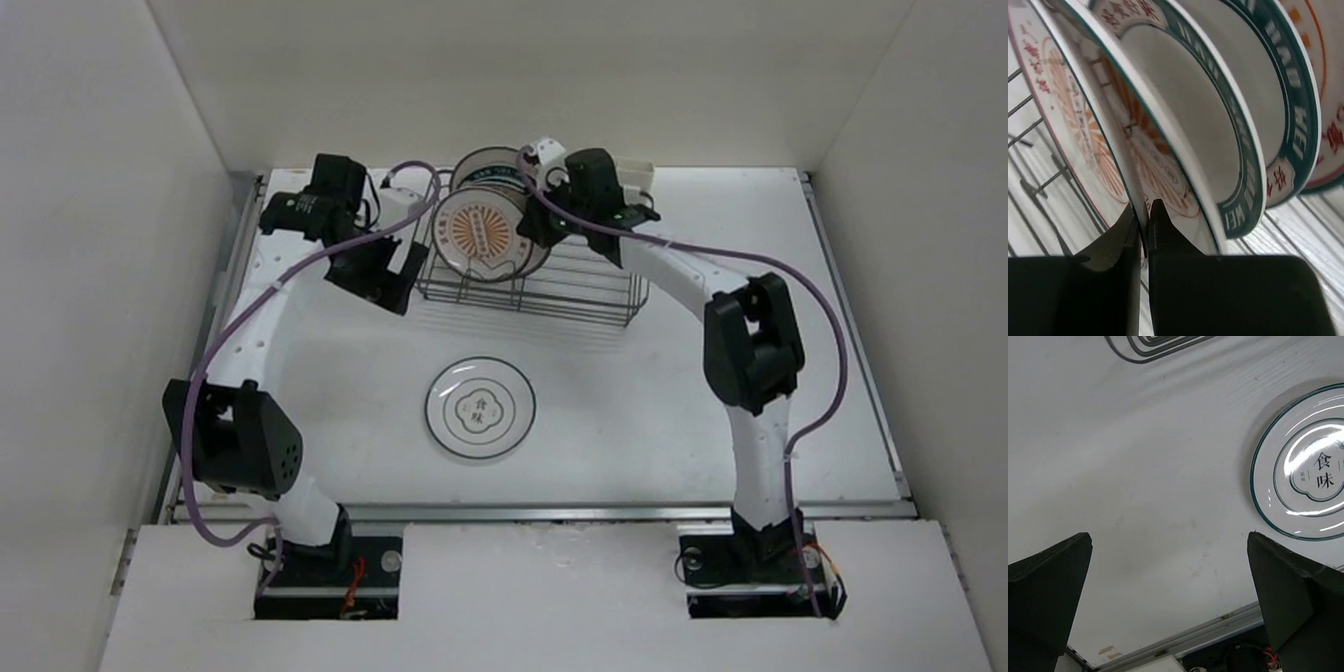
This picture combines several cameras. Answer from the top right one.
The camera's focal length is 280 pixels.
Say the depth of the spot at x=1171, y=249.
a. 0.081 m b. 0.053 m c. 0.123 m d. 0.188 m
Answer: a
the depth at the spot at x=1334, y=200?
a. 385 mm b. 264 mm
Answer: b
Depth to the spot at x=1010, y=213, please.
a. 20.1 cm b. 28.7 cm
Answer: b
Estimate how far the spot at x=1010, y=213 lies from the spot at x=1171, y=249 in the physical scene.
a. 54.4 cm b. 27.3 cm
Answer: b
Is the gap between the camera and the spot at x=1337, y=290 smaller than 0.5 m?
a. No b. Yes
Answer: b
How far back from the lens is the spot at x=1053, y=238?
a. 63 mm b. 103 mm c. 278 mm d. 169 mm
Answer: c
